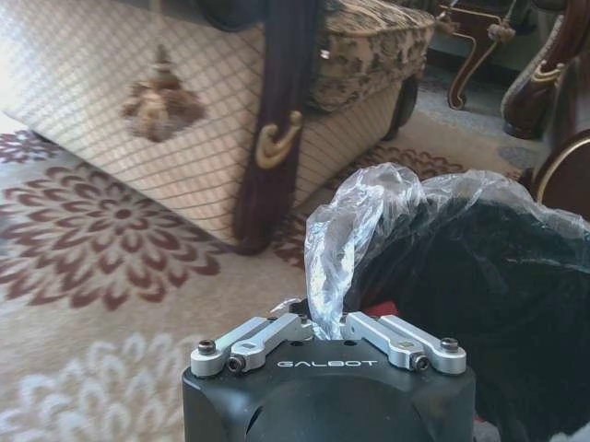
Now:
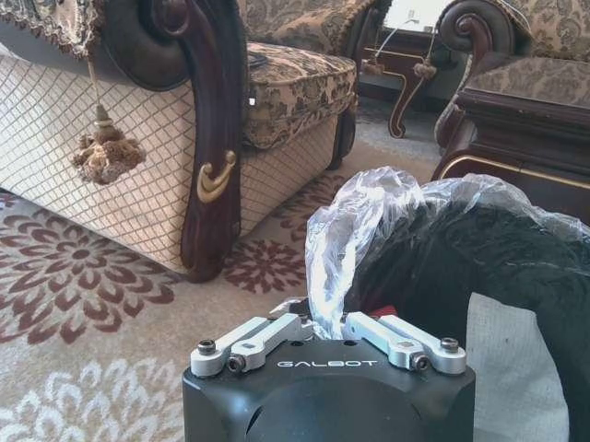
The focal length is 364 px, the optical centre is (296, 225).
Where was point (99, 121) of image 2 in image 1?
[158, 63]
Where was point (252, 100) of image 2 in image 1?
[325, 53]
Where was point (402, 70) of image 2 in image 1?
[473, 32]
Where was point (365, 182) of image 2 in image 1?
moved
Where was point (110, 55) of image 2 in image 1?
out of view
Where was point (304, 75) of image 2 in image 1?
[383, 26]
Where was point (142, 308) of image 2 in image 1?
[187, 279]
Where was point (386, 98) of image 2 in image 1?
[445, 65]
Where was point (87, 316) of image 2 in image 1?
[130, 282]
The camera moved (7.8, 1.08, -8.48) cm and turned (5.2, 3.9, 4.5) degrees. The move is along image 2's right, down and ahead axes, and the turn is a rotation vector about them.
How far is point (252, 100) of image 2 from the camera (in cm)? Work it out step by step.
Same point in image 1: (325, 53)
Lens distortion: small
Corrected for the turn = (325, 53) rotated by (-5.2, -3.9, -4.5) degrees = (288, 91)
Parallax in x = 288 − 252 = 36 px
Pixels from centre = 288 − 296 = -8 px
Depth = (focal length × move right − pixels from centre × move ahead) ÷ parallax = (364 × 7.8 − (-8) × (-8.48)) ÷ 36 = (2839.2 − 67.84) ÷ 36 = 2771.36 ÷ 36 = 77.0 cm
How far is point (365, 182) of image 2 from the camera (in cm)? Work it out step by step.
Same point in image 1: it moved, so can't triangulate
Estimated depth ≈ 22.2 cm
